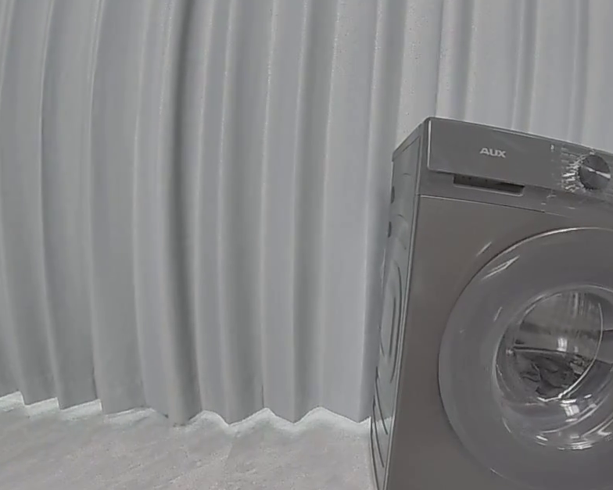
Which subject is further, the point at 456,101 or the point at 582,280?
the point at 456,101

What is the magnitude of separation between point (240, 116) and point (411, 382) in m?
0.843

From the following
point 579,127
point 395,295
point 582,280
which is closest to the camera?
point 582,280

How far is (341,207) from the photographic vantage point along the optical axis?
1.154 m

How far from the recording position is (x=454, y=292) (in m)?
0.644

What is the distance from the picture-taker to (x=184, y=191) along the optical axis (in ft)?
3.846

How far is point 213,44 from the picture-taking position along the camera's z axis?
110.1 cm

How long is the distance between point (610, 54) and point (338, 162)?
3.124 ft

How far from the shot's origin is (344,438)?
3.743 ft

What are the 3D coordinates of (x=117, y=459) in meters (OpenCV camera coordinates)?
(-0.557, 0.573, 1.004)

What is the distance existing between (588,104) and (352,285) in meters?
0.945

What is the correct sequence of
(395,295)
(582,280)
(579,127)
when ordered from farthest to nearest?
(579,127), (395,295), (582,280)

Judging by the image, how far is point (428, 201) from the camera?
632 millimetres

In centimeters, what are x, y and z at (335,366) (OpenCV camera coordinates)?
(8.5, 37.2, 120.8)

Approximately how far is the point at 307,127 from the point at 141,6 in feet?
1.997

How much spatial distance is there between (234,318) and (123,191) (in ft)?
1.623

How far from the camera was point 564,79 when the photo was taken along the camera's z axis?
1.074m

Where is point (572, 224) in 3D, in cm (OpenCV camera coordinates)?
(44.5, -5.4, 60.9)

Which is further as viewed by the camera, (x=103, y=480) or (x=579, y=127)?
(x=579, y=127)

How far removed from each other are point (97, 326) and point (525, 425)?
3.922ft

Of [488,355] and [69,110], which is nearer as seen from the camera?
[488,355]

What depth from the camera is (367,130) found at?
3.669 feet

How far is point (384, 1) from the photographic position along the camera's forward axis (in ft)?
3.502
